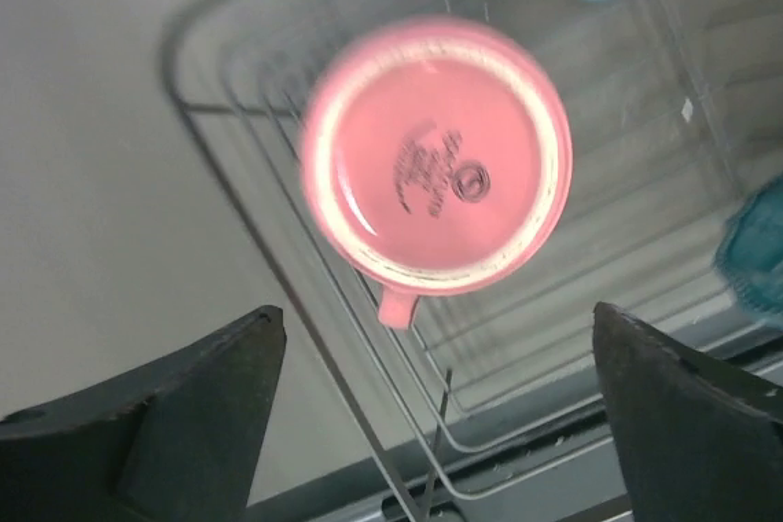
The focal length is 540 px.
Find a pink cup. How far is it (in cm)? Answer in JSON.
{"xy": [436, 164], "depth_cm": 16.8}
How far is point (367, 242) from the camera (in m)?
0.171
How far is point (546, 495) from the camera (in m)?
0.351
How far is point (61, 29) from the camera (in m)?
0.292
